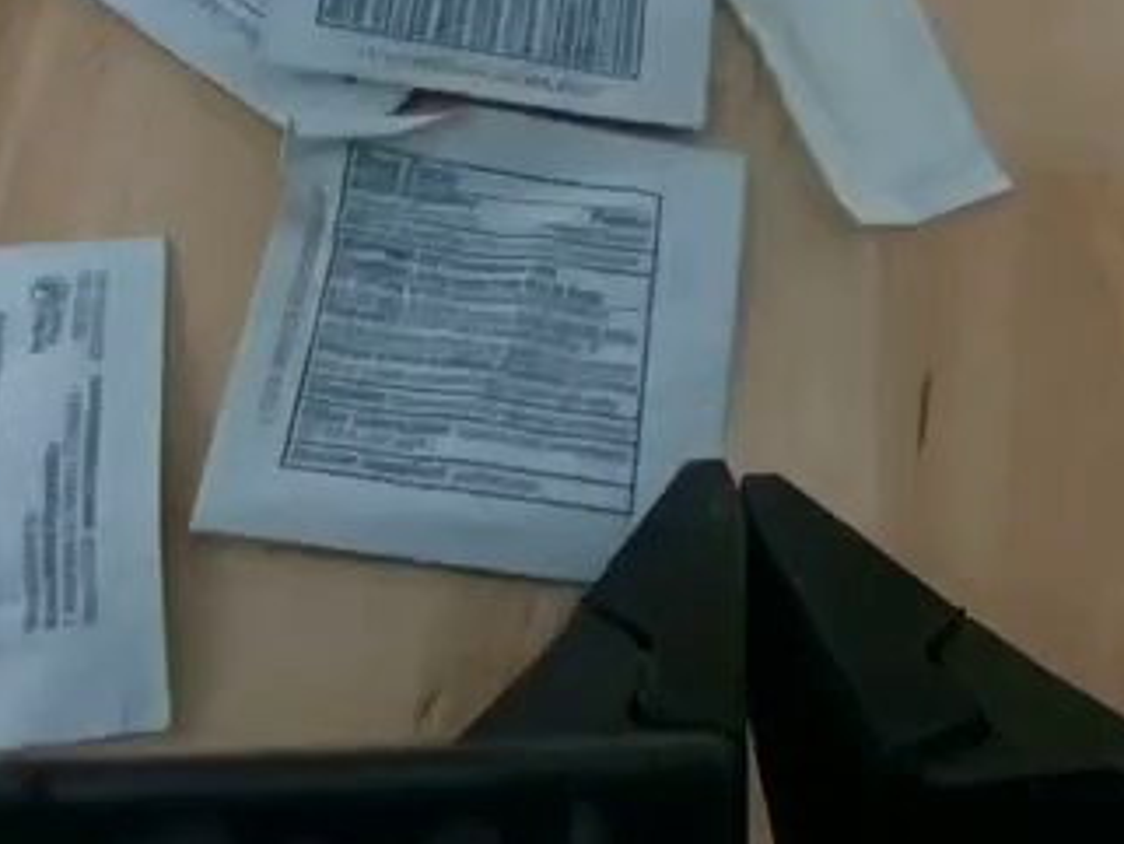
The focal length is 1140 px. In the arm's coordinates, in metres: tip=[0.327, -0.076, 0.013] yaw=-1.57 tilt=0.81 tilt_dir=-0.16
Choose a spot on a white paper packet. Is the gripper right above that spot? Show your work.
White paper packet: pixel (477, 393)
Where the gripper would land: (742, 529)
Offset right in the image ≈ -0.027 m
Offset up in the image ≈ 0.013 m
Image right, in the arm's axes = (cos(yaw), sin(yaw)) = (cos(-1.57), sin(-1.57)) = (0.001, -1.000)
Image up, in the arm's axes = (-sin(yaw), cos(yaw)) = (1.000, 0.001)
Move = offset right · image right + offset up · image up = -0.027 · (0.001, -1.000) + 0.013 · (1.000, 0.001) = (0.013, 0.027) m
Goal = tip + move = (0.327, -0.076) + (0.013, 0.027) = (0.340, -0.049) m
Length of the move = √(0.013² + 0.027²) = 0.030 m
Lined up (within 0.02 m)? 0.030 ≥ 0.02, so no
